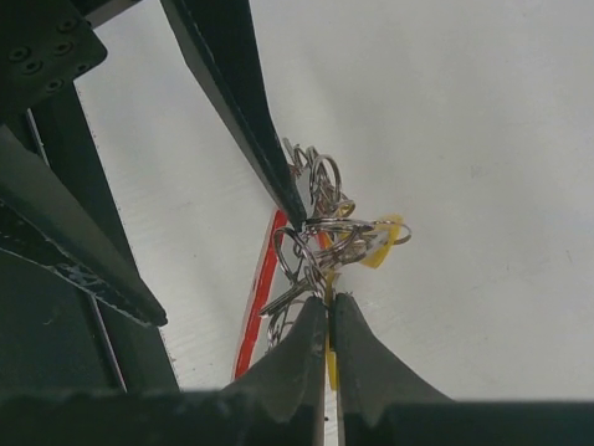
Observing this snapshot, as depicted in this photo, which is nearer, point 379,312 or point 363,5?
point 379,312

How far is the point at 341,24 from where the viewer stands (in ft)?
1.09

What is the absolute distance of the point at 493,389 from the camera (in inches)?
11.65

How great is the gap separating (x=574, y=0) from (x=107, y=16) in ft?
1.08

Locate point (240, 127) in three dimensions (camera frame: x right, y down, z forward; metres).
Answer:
(-0.014, -0.024, 0.127)

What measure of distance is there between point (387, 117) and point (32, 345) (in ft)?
0.86

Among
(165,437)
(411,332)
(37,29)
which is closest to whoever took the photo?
(165,437)

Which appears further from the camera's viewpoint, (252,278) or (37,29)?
(252,278)

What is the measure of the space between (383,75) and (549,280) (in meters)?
0.18

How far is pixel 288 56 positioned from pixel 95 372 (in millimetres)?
234

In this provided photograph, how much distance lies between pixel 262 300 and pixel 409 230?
0.10m

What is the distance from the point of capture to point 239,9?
0.371ft

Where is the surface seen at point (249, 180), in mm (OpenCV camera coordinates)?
(-30, -27, 316)

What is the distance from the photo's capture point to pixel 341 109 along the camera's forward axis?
0.32 m

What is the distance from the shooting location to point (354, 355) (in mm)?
94

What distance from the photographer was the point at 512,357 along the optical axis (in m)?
0.30

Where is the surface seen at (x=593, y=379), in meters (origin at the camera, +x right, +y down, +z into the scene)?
(0.196, 0.103, 0.298)

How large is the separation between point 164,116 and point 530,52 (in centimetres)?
25.1

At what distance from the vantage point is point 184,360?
0.987ft

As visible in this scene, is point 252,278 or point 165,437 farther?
point 252,278

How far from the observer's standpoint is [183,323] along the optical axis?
11.98 inches

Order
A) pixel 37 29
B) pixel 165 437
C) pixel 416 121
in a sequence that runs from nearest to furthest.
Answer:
pixel 165 437 < pixel 37 29 < pixel 416 121

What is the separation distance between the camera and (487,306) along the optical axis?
30.3 cm
